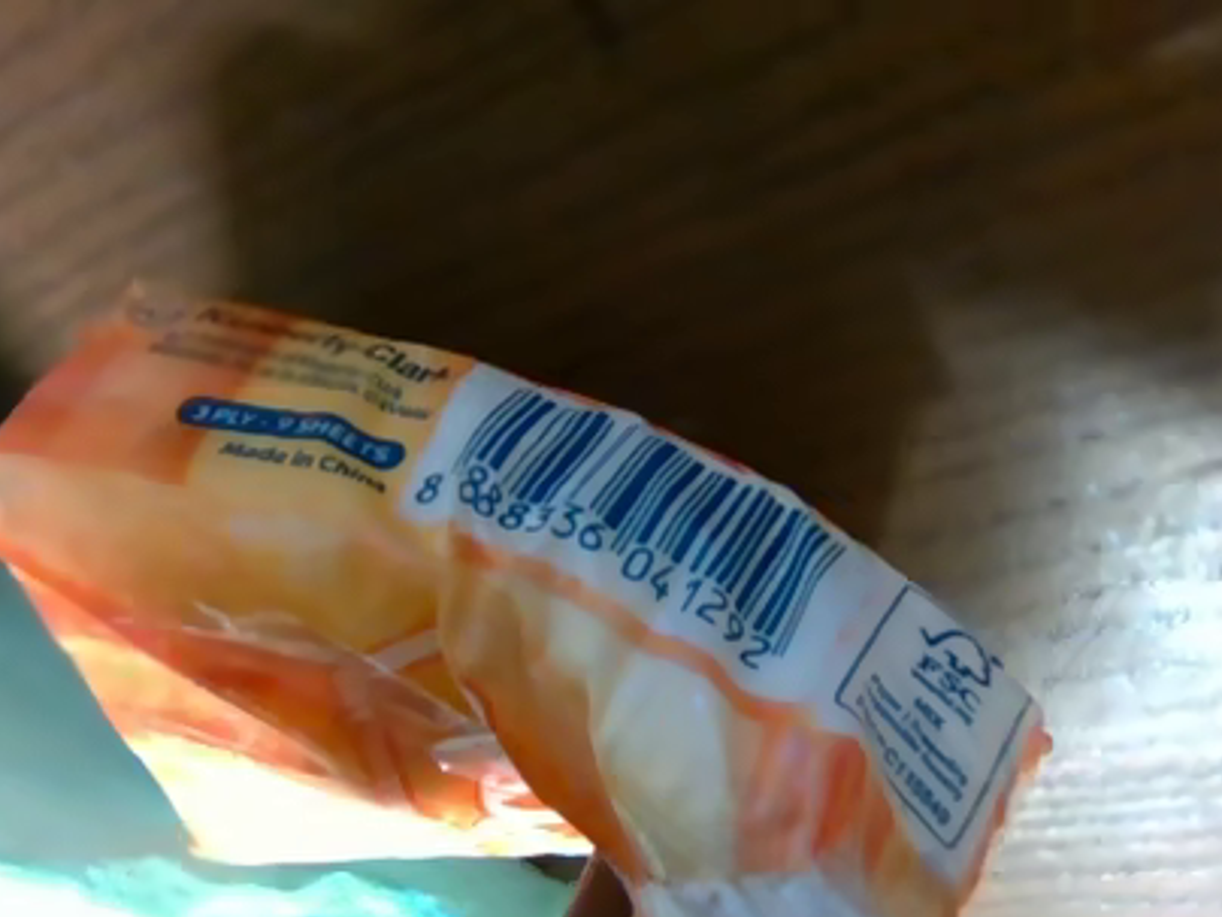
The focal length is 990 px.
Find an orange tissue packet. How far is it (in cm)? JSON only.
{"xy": [567, 640], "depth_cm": 6.1}
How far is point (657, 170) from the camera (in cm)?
7.3
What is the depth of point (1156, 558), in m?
0.081
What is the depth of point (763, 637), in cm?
6.0
